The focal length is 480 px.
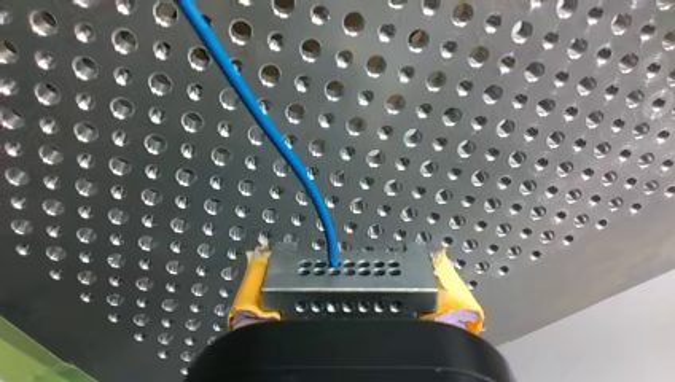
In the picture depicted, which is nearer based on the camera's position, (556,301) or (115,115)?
(115,115)

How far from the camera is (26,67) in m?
0.187

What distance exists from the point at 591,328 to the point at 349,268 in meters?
0.283

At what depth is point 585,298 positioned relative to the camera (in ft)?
1.022

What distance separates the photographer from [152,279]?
0.257 meters

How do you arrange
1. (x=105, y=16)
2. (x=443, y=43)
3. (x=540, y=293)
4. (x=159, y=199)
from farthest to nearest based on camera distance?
1. (x=540, y=293)
2. (x=159, y=199)
3. (x=443, y=43)
4. (x=105, y=16)

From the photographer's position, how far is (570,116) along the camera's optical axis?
0.765 feet

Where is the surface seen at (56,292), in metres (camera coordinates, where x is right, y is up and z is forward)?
(-0.149, -0.046, 0.254)

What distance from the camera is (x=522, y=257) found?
282mm

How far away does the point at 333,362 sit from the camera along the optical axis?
78 mm

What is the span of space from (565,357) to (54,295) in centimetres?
33.3

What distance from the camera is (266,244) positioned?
9.95 inches

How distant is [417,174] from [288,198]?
65 mm

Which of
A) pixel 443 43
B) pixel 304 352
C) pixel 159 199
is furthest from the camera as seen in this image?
pixel 159 199

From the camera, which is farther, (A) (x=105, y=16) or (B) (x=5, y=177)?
(B) (x=5, y=177)

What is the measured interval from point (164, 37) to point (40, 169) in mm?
85

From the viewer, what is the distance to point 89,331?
0.896ft

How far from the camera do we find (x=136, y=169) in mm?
219

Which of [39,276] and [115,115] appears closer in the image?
[115,115]

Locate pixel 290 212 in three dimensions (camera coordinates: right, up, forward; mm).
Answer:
(-25, -4, 243)

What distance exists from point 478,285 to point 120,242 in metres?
0.203

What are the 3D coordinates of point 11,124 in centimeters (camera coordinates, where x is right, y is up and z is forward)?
(-13.7, 3.3, 20.1)

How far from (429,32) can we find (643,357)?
313 mm
